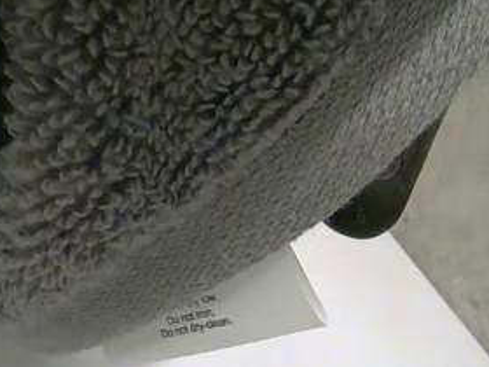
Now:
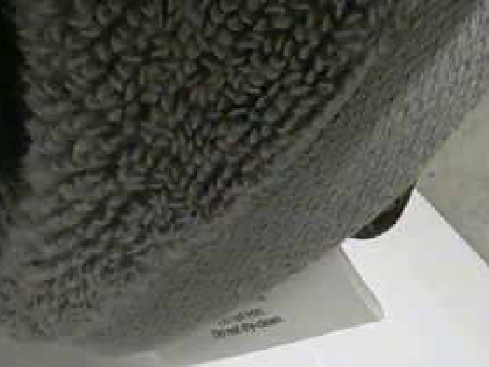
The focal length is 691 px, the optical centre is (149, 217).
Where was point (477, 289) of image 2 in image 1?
[440, 337]
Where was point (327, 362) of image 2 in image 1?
out of view
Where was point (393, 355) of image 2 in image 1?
out of view
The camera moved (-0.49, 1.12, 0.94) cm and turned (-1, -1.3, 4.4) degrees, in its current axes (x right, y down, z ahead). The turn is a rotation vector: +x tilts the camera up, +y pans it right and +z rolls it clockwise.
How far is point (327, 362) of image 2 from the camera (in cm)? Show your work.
Same point in image 1: out of view, so can't triangulate
Depth by eye ~ 28.7 cm
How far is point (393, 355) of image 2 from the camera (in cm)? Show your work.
Same point in image 1: out of view, so can't triangulate
Depth by eye ~ 33.6 cm
